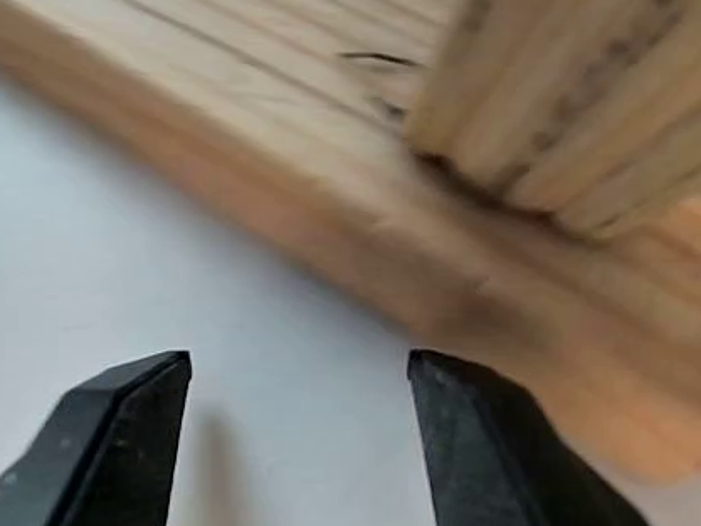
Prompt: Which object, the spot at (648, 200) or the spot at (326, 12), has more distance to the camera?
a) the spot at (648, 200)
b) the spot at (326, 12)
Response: b

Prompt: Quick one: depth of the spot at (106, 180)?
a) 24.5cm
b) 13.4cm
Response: b

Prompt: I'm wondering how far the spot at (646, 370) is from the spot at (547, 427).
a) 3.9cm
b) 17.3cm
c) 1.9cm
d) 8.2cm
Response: a

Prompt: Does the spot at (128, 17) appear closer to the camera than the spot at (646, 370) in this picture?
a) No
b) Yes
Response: a

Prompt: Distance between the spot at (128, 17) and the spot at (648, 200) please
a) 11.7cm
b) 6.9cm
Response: a

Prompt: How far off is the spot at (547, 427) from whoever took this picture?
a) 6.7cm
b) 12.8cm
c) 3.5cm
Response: a

